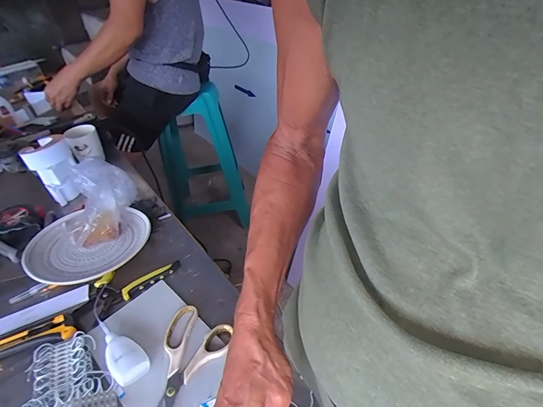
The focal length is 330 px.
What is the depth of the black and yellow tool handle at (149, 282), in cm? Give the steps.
Opposite edges: (122, 297), (179, 261)
Physical size ≈ 11.5 cm
Size in the image = √((179 - 122)² + (297 - 261)²) = 67 px
Distance = focal length · physical size / size in the image = 330 · 11.5 / 67 = 56.6 cm
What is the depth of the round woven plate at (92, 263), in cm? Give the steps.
Opposite edges: (25, 273), (146, 215)
Physical size ≈ 24.7 cm
Size in the image = √((146 - 25)² + (273 - 215)²) = 134 px
Distance = focal length · physical size / size in the image = 330 · 24.7 / 134 = 60.8 cm
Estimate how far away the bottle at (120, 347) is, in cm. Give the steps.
Opposite edges: (96, 293), (144, 374)
Physical size ≈ 14.0 cm
Size in the image = √((144 - 96)² + (374 - 293)²) = 94 px
Distance = focal length · physical size / size in the image = 330 · 14.0 / 94 = 49.1 cm
